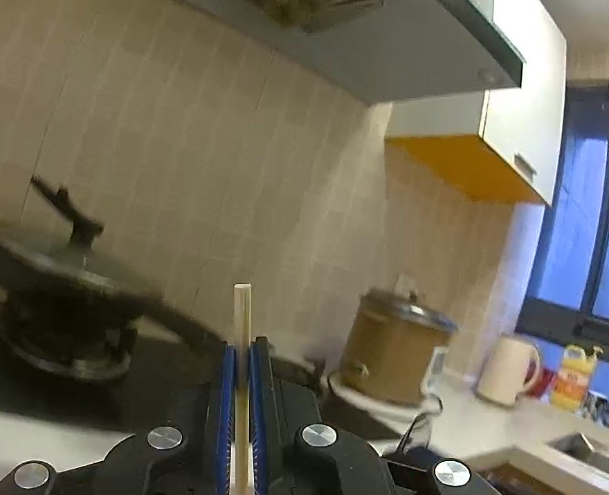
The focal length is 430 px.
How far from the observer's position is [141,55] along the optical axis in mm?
831

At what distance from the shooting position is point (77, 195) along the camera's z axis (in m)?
0.806

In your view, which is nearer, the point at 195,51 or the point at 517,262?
the point at 195,51

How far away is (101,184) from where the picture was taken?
0.832m

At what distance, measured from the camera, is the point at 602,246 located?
1396mm

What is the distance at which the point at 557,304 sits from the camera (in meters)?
1.486

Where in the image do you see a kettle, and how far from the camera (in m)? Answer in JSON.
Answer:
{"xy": [511, 369], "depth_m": 1.265}

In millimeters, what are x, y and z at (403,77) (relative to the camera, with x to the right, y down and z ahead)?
(257, -422, 992)

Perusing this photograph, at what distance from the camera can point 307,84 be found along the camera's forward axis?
1084mm

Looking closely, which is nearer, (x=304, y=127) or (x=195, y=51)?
(x=195, y=51)

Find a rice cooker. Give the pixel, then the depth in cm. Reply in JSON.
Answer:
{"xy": [396, 345], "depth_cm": 96.8}

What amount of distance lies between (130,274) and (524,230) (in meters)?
1.425

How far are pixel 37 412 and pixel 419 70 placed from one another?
99.5 cm

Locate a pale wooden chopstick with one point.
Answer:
(242, 483)

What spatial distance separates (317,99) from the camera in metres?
1.107

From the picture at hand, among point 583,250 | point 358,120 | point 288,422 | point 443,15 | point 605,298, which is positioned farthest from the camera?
point 583,250

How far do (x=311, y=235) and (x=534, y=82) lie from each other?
0.875 m

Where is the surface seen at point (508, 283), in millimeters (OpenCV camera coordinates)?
(766, 130, 1460)

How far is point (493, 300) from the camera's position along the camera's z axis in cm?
141.8

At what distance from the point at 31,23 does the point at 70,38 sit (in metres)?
0.099
